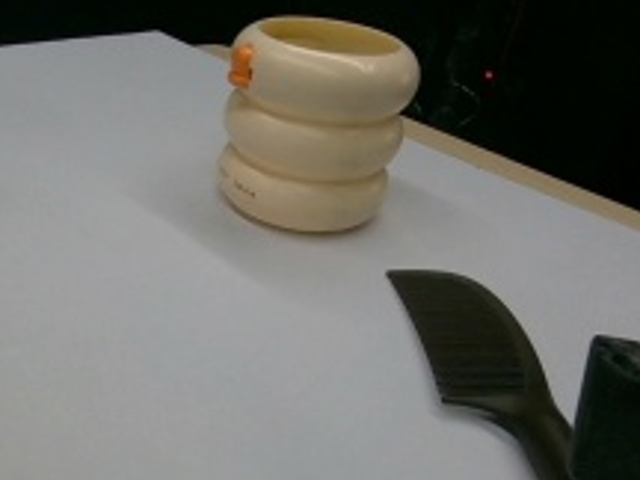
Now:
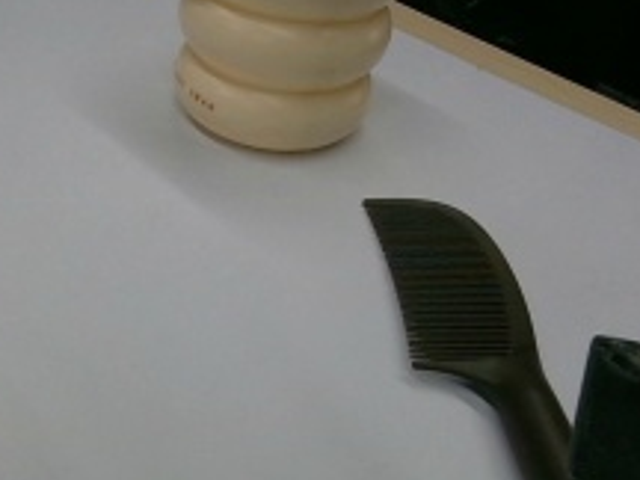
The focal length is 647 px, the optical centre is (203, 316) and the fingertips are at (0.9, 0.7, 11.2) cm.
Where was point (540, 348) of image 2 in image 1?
[551, 385]
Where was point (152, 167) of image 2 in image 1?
[202, 243]
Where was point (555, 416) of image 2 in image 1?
[565, 433]
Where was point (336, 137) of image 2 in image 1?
[359, 221]
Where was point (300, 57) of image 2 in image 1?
[327, 152]
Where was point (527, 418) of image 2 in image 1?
[542, 439]
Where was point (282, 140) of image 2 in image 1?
[313, 223]
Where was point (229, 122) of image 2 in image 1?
[267, 207]
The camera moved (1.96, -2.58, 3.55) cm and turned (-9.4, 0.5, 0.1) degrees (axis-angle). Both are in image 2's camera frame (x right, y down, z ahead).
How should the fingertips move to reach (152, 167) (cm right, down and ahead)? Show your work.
Same point in image 1: (202, 243)
Lens distortion: small
Without the rotation = (202, 243) rotated by (9.4, -0.5, -0.1) degrees = (196, 132)
Parallax in x = 196 − 152 = 44 px
Pixels from centre = 196 − 203 = -7 px
Depth = (focal length × move right − pixels from centre × move ahead) ÷ parallax = (647 × 1.96 − (-7) × 3.55) ÷ 44 = (1268.12 − (-24.85)) ÷ 44 = 1292.97 ÷ 44 = 29.4 cm
Right of the camera = (x − centre x) × depth ÷ focal length = (152 − 203) × 29.4 ÷ 647 = -2.3 cm
Down from the camera = (y − centre y) × depth ÷ focal length = (167 − 316) × 29.4 ÷ 647 = -6.8 cm
From the fingertips = (right, down, depth) − fingertips = (-2.3, -6.8, 29.4) − (0.9, 0.7, 11.2) = (-3.2, -7.5, 18.2) cm
Would the fingertips close on that exact spot? no
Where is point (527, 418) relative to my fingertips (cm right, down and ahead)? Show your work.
Same point in image 1: (542, 439)
Lens distortion: small
Without the rotation = (542, 439) rotated by (9.4, -0.5, -0.1) degrees = (529, 331)
Parallax in y = 331 − 418 = -87 px
Pixels from centre = 331 − 316 = 15 px
Depth = (focal length × move down − pixels from centre × move ahead) ÷ parallax = (647 × (-2.58) − 15 × 3.55) ÷ (-87) = (-1669.26 − 53.25) ÷ (-87) = -1722.51 ÷ (-87) = 19.8 cm
Right of the camera = (x − centre x) × depth ÷ focal length = (527 − 203) × 19.8 ÷ 647 = 9.9 cm
Down from the camera = (y − centre y) × depth ÷ focal length = (418 − 316) × 19.8 ÷ 647 = 3.1 cm
From the fingertips = (right, down, depth) − fingertips = (9.9, 3.1, 19.8) − (0.9, 0.7, 11.2) = (9.0, 2.4, 8.6) cm
Would the fingertips close on that exact spot? no
